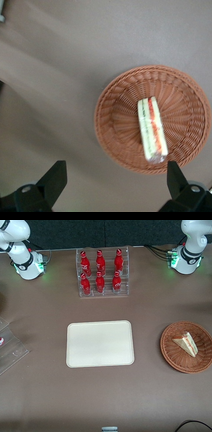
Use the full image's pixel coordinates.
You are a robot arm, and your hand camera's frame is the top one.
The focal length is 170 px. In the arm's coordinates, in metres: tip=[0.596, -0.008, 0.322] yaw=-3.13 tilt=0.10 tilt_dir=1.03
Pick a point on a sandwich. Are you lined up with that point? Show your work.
Sandwich: pixel (152, 129)
Where the gripper would land: (131, 99)
Gap right in the image ≈ 0.050 m
Gap up in the image ≈ -0.056 m
Image right, in the arm's axes = (cos(yaw), sin(yaw)) = (cos(-3.13), sin(-3.13)) = (-1.000, -0.012)
Image up, in the arm's axes = (-sin(yaw), cos(yaw)) = (0.012, -1.000)
Move = gap right · image right + gap up · image up = 0.050 · (-1.000, -0.012) + (-0.056) · (0.012, -1.000) = (-0.051, 0.055) m
Goal = tip + move = (0.596, -0.008) + (-0.051, 0.055) = (0.545, 0.047) m
Length of the move = √((-0.051)² + 0.055²) = 0.075 m
Lined up (within 0.02 m)? 0.075 ≥ 0.02, so no
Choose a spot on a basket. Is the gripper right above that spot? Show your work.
Basket: pixel (116, 132)
Where the gripper would land: (131, 99)
Gap right in the image ≈ -0.044 m
Gap up in the image ≈ -0.096 m
Image right, in the arm's axes = (cos(yaw), sin(yaw)) = (cos(-3.13), sin(-3.13)) = (-1.000, -0.012)
Image up, in the arm's axes = (-sin(yaw), cos(yaw)) = (0.012, -1.000)
Move = gap right · image right + gap up · image up = -0.044 · (-1.000, -0.012) + (-0.096) · (0.012, -1.000) = (0.043, 0.097) m
Goal = tip + move = (0.596, -0.008) + (0.043, 0.097) = (0.639, 0.089) m
Length of the move = √(0.043² + 0.097²) = 0.106 m
Lined up (within 0.02 m)? 0.106 ≥ 0.02, so no
